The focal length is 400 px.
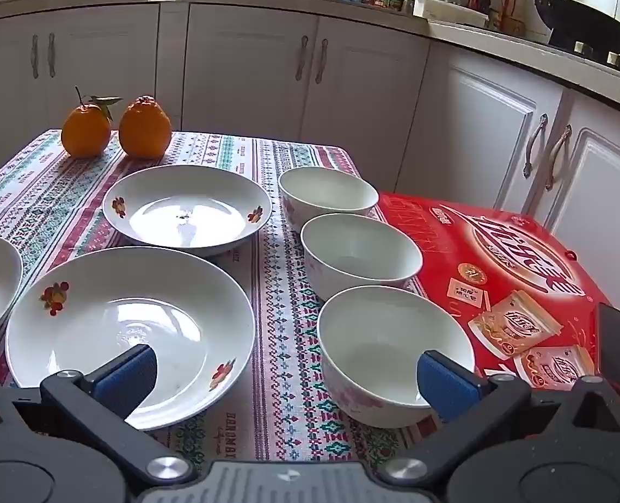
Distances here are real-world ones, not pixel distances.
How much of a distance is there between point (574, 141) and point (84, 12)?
1297 mm

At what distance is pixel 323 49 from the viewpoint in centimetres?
113.1

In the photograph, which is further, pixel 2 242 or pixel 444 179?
pixel 444 179

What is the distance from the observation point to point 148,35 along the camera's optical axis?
3.281ft

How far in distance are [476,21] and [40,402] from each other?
1.48 m

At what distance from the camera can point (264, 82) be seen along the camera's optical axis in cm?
116.3

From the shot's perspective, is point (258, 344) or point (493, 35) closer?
point (258, 344)

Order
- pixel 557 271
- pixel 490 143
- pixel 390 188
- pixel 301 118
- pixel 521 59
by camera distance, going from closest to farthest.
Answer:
pixel 557 271, pixel 521 59, pixel 490 143, pixel 301 118, pixel 390 188

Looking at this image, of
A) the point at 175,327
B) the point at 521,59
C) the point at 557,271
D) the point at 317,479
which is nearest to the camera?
the point at 317,479

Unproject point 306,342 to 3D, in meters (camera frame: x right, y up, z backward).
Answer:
(-0.002, -0.073, -0.319)

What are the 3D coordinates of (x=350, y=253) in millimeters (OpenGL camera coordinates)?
(40, -2, -400)

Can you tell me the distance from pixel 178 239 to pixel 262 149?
1.006 feet

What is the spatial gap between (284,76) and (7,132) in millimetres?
948

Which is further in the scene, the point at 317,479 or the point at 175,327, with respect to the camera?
the point at 175,327

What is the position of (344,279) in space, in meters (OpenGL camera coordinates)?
(0.027, -0.022, -0.316)

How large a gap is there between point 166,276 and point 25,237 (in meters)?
0.19

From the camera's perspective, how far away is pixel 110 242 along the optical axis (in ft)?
1.25

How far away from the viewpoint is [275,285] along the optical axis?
375mm

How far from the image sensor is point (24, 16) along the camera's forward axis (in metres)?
0.84

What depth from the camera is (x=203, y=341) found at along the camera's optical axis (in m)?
0.29

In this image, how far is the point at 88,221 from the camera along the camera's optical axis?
40.7 centimetres

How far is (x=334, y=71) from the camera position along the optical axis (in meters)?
1.18

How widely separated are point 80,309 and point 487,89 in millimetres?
998
